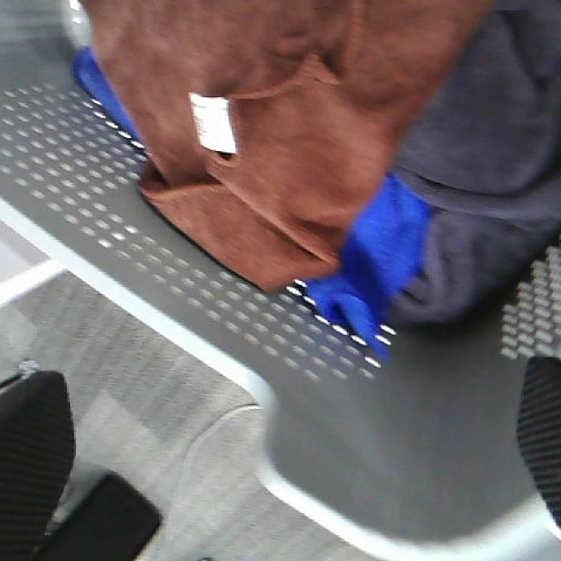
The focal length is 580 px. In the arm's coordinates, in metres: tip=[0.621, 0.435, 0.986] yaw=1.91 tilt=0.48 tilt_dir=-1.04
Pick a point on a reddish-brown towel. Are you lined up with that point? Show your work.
Reddish-brown towel: at (268, 117)
Going straight down, the gripper lands at: (461, 177)
Error right in the picture: about -0.094 m
Error up in the picture: about 0.018 m
Picture right, in the arm's axes = (cos(yaw), sin(yaw)) = (cos(1.91), sin(1.91)) = (-0.333, 0.943)
Picture up, in the arm's axes = (-sin(yaw), cos(yaw)) = (-0.943, -0.333)
Move = error right * picture right + error up * picture up = -0.094 * (-0.333, 0.943) + 0.018 * (-0.943, -0.333) = (0.014, -0.095) m
Target = tip + move = (0.621, 0.435) + (0.014, -0.095) = (0.635, 0.340) m
Length of the move = sqrt(0.014^2 + (-0.095)^2) = 0.096 m
Lined up (within 0.02 m)? 0.096 >= 0.02, so no
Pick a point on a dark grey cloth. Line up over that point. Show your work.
Dark grey cloth: at (515, 150)
Going straight down, the gripper lands at: (461, 177)
Error right in the picture: about 0.021 m
Error up in the picture: about 0.016 m
Picture right, in the arm's axes = (cos(yaw), sin(yaw)) = (cos(1.91), sin(1.91)) = (-0.333, 0.943)
Picture up, in the arm's axes = (-sin(yaw), cos(yaw)) = (-0.943, -0.333)
Move = error right * picture right + error up * picture up = 0.021 * (-0.333, 0.943) + 0.016 * (-0.943, -0.333) = (-0.022, 0.014) m
Target = tip + move = (0.621, 0.435) + (-0.022, 0.014) = (0.599, 0.449) m
Length of the move = sqrt((-0.022)^2 + 0.014^2) = 0.026 m
Lined up before the move (within 0.02 m)? 0.026 >= 0.02, so no
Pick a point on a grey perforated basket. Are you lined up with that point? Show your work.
Grey perforated basket: at (57, 150)
Going straight down, the gripper lands at: (461, 177)
Error right in the picture: about -0.209 m
Error up in the picture: about -0.008 m, ignoring height (the point only appears above the landing spot because of the viewpoint)
Picture right, in the arm's axes = (cos(yaw), sin(yaw)) = (cos(1.91), sin(1.91)) = (-0.333, 0.943)
Picture up, in the arm's axes = (-sin(yaw), cos(yaw)) = (-0.943, -0.333)
Move = error right * picture right + error up * picture up = -0.209 * (-0.333, 0.943) + (-0.008) * (-0.943, -0.333) = (0.077, -0.194) m
Target = tip + move = (0.621, 0.435) + (0.077, -0.194) = (0.698, 0.241) m
Length of the move = sqrt(0.077^2 + (-0.194)^2) = 0.209 m
Lined up (within 0.02 m)? 0.209 >= 0.02, so no
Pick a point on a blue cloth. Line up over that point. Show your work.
Blue cloth: at (381, 255)
Going straight down, the gripper lands at: (461, 177)
Error right in the picture: about -0.034 m
Error up in the picture: about -0.047 m
Picture right, in the arm's axes = (cos(yaw), sin(yaw)) = (cos(1.91), sin(1.91)) = (-0.333, 0.943)
Picture up, in the arm's axes = (-sin(yaw), cos(yaw)) = (-0.943, -0.333)
Move = error right * picture right + error up * picture up = -0.034 * (-0.333, 0.943) + (-0.047) * (-0.943, -0.333) = (0.056, -0.016) m
Target = tip + move = (0.621, 0.435) + (0.056, -0.016) = (0.677, 0.419) m
Length of the move = sqrt(0.056^2 + (-0.016)^2) = 0.058 m
Lined up before the move (within 0.02 m)? 0.058 >= 0.02, so no
